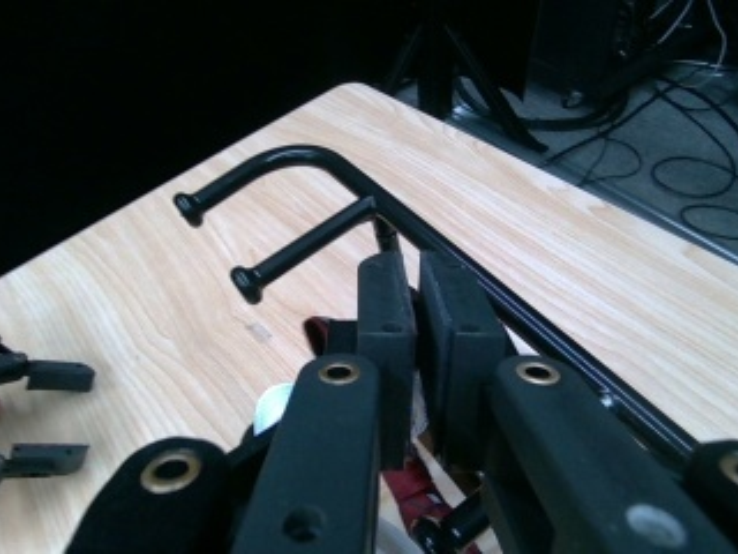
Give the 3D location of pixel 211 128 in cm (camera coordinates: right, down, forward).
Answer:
(-31.3, -29.5, 98.9)

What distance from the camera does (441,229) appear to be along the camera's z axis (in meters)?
0.406

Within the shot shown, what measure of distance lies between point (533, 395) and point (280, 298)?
1.086 ft

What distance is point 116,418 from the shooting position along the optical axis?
1.110 ft

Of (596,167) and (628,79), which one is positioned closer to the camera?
(596,167)

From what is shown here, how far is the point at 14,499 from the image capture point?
31.2 cm

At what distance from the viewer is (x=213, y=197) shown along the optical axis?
0.578 feet

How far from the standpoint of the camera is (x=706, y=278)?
1.119 feet

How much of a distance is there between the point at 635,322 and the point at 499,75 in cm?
123.8

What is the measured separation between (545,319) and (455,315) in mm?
46

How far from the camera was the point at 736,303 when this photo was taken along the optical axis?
1.066 feet

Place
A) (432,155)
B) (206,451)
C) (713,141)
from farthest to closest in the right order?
(713,141), (432,155), (206,451)

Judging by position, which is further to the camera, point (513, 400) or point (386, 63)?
point (386, 63)

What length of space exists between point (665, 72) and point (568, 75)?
0.392 meters

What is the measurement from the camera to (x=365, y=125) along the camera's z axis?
0.517m

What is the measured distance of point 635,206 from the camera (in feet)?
4.052

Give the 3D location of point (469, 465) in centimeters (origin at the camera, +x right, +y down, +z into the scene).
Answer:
(1.7, 3.1, 8.4)
